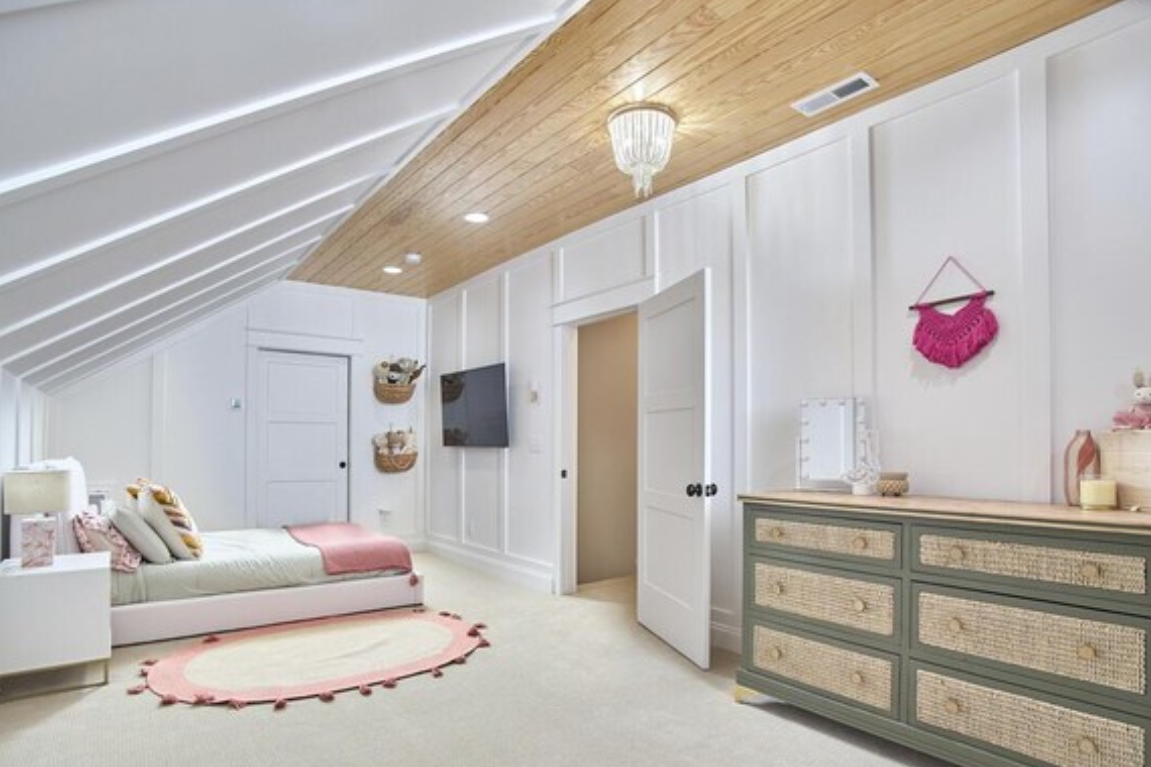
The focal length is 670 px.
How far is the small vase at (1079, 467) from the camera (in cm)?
233.6
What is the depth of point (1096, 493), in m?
2.184
